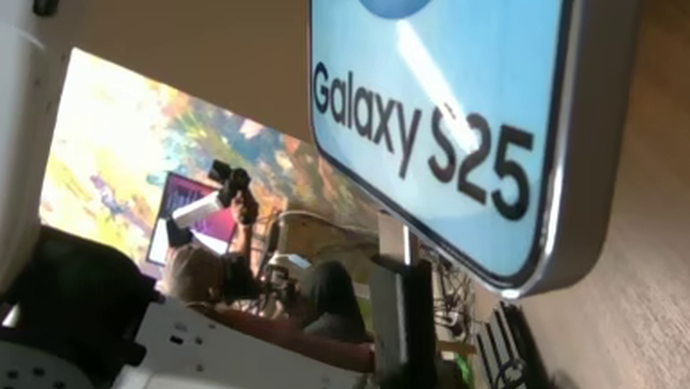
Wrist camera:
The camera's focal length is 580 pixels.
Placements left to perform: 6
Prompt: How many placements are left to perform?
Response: There are 6 placements left to perform.

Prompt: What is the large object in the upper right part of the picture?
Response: A phone-like panel reading "Galaxy S25"

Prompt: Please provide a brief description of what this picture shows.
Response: The picture shows a tilted indoor view with a large phone-like panel labelled "Galaxy S25" in the foreground, and people, equipment, a screen and a colourful backdrop behind it.

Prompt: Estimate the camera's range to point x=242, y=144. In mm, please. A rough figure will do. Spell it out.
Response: two thousand five hundred ninety-eight millimetres

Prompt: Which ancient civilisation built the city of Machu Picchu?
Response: Machu Picchu was built by the Inca civilisation.

